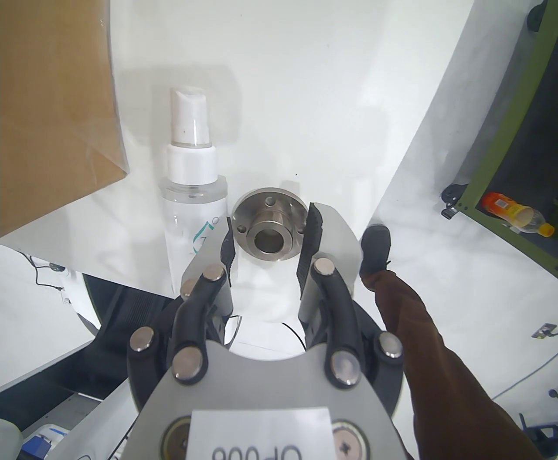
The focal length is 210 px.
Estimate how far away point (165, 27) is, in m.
0.104
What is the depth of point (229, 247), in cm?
11.0
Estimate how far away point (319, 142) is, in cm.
12.2
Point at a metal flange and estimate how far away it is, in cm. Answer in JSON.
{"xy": [266, 224], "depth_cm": 12.3}
